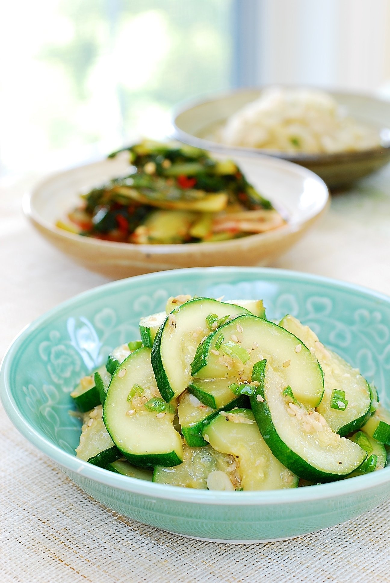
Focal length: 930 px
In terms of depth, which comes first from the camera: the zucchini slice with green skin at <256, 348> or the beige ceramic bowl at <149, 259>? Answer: The zucchini slice with green skin.
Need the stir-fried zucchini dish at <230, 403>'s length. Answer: 0.12 m.
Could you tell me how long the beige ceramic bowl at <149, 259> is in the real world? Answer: 0.16 m.
